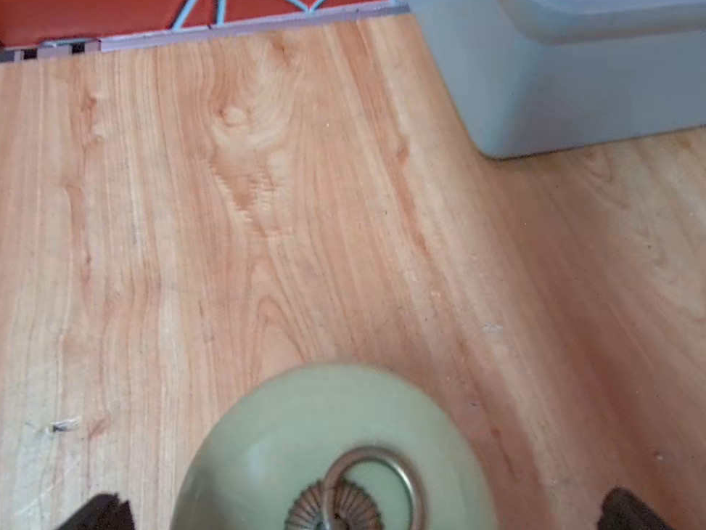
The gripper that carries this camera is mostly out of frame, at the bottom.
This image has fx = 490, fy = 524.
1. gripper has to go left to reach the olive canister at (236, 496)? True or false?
true
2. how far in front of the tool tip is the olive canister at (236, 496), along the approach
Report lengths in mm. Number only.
11
